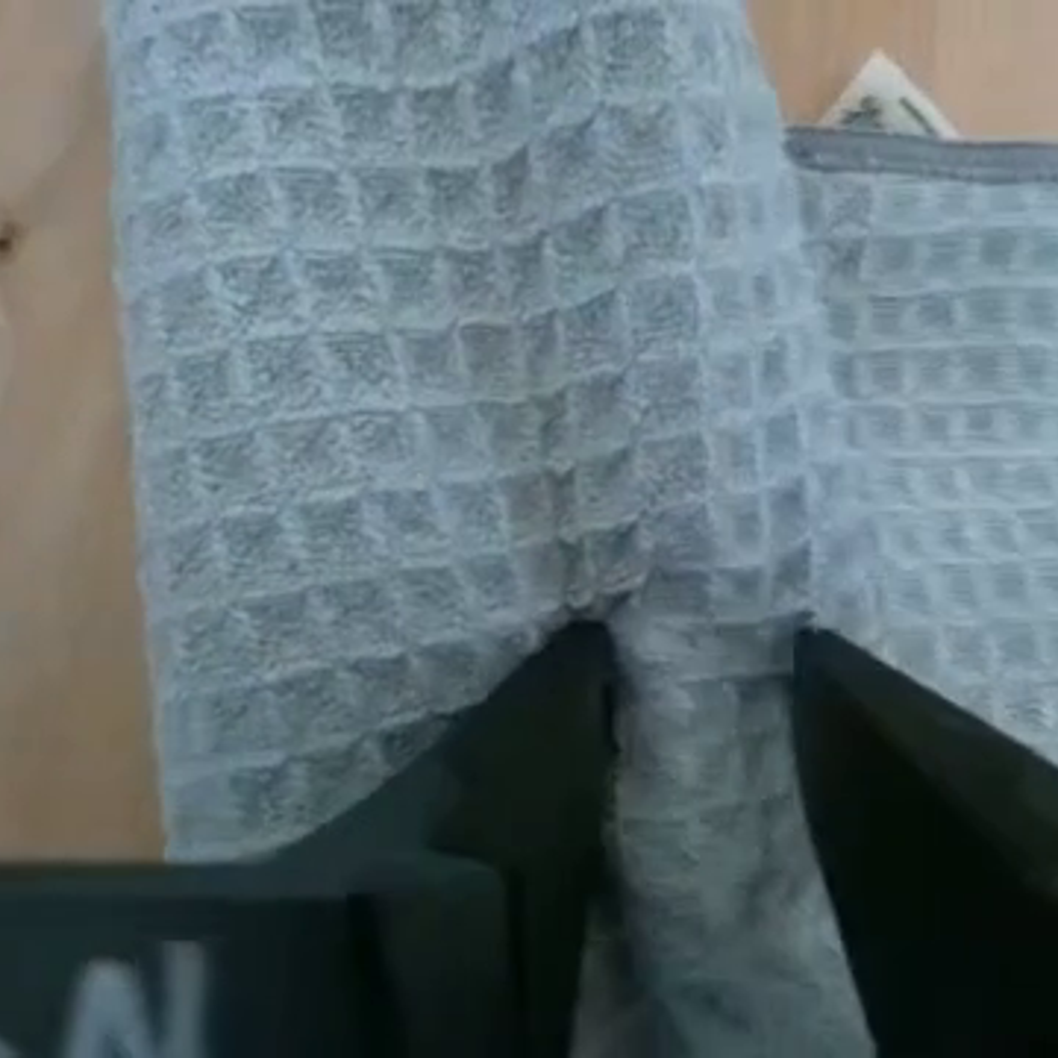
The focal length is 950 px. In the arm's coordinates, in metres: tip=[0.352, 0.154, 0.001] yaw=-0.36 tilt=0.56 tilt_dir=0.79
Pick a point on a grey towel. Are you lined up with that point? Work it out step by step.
Grey towel: at (692, 662)
Where the gripper would land: (696, 694)
Offset right in the picture ≈ -0.002 m
Offset up in the picture ≈ 0.003 m
Picture right, in the arm's axes = (cos(yaw), sin(yaw)) = (cos(-0.36), sin(-0.36)) = (0.936, -0.352)
Picture up, in the arm's axes = (-sin(yaw), cos(yaw)) = (0.352, 0.936)
Move = offset right × picture right + offset up × picture up = -0.002 × (0.936, -0.352) + 0.003 × (0.352, 0.936) = (-0.001, 0.004) m
Goal = tip + move = (0.352, 0.154) + (-0.001, 0.004) = (0.351, 0.158) m
Length of the move = √((-0.001)² + 0.004²) = 0.004 m
Lined up (within 0.02 m)? 0.004 < 0.02, so yes
